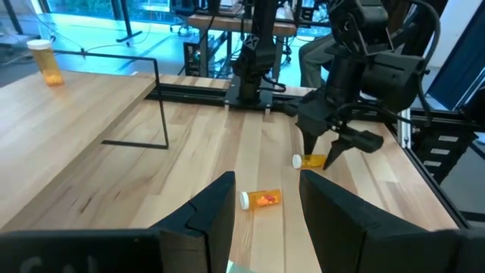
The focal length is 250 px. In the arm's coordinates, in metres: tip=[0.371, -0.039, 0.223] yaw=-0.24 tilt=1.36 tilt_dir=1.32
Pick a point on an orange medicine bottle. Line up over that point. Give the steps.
Orange medicine bottle: pixel (308, 161)
Where the gripper would land: below the picture
Error right in the picture ≈ 0.128 m
Error up in the picture ≈ 0.299 m
Picture right, in the arm's axes = (cos(yaw), sin(yaw)) = (cos(-0.24), sin(-0.24)) = (0.971, -0.238)
Picture up, in the arm's axes = (-sin(yaw), cos(yaw)) = (0.238, 0.971)
Move = error right · picture right + error up · picture up = 0.128 · (0.971, -0.238) + 0.299 · (0.238, 0.971) = (0.195, 0.260) m
New position = tip + move = (0.371, -0.039) + (0.195, 0.260) = (0.566, 0.221) m
Distance to move = √(0.195² + 0.260²) = 0.325 m
Lined up before moving (within 0.02 m)? 0.325 ≥ 0.02, so no
